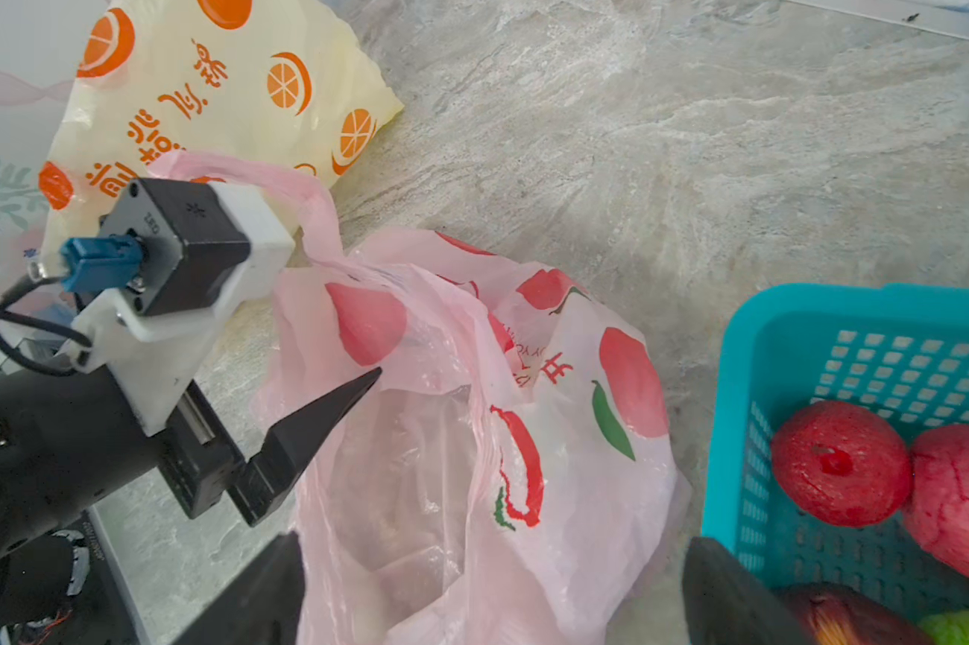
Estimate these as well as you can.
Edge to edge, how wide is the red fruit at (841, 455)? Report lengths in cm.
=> approximately 5.9 centimeters
